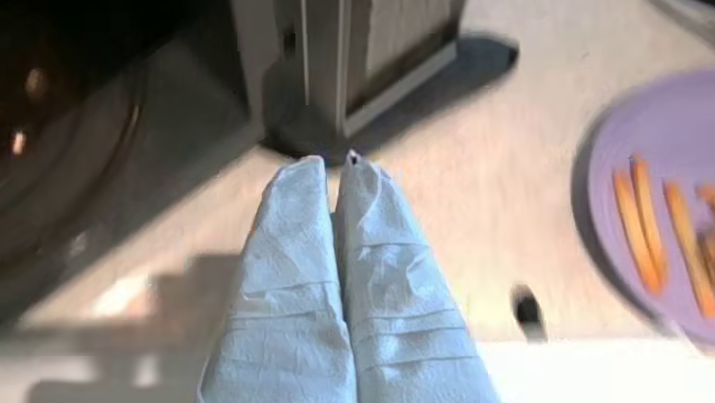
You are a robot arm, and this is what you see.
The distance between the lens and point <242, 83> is 43.2 cm.
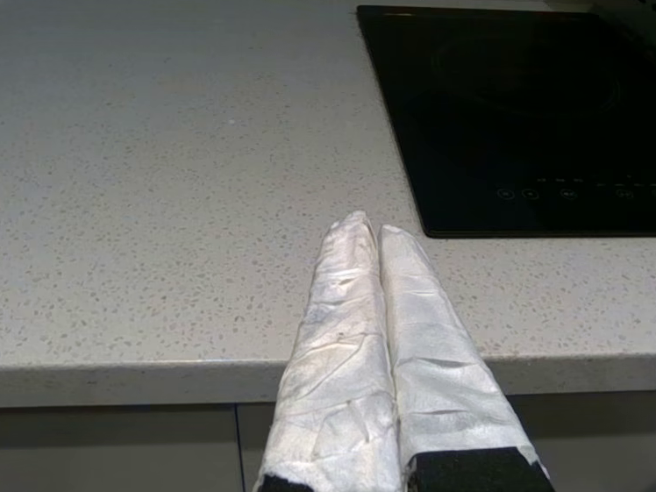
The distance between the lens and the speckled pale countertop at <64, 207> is 39.8 cm.
